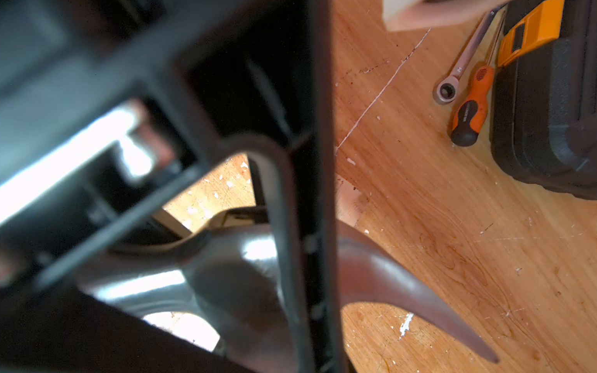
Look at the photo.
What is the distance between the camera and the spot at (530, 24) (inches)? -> It's 10.6 inches away.
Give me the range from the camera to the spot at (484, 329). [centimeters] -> It's roughly 27.7 centimeters from the lens.
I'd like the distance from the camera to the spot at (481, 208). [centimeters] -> Depth: 29.1 centimeters.
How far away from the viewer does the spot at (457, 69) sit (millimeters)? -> 298 millimeters, roughly.
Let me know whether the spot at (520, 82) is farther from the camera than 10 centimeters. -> Yes.
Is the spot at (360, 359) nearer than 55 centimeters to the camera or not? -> Yes.
